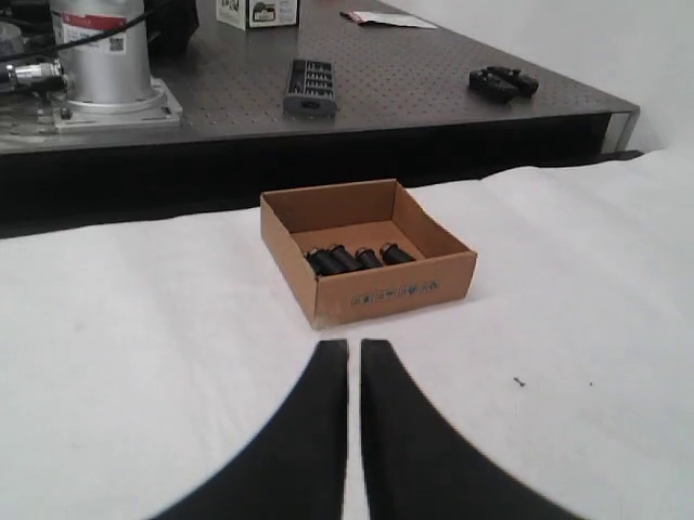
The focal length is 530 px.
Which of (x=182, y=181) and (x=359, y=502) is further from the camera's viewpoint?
(x=182, y=181)

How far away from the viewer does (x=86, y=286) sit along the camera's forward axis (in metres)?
0.448

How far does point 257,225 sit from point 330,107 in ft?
0.717

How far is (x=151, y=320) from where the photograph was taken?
0.422 meters

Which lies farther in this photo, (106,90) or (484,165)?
(484,165)

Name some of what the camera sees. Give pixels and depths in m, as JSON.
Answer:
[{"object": "cardboard box", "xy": [397, 294], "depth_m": 0.448}]

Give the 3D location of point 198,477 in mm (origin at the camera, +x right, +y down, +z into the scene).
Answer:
(-87, 141, 316)

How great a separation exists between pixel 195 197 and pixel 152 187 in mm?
48

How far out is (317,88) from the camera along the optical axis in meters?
0.718

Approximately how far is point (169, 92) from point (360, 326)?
0.434 m

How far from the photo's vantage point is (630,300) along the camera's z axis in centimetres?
51.2

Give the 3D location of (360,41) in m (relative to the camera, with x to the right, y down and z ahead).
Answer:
(0.025, -0.391, 1.075)

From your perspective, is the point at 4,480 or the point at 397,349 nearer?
the point at 4,480

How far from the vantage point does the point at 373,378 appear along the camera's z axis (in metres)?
0.096

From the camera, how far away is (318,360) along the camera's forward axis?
10.4 cm

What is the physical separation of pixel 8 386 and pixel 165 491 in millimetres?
138

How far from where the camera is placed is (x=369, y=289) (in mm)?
431

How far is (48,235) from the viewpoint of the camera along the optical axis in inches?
19.80
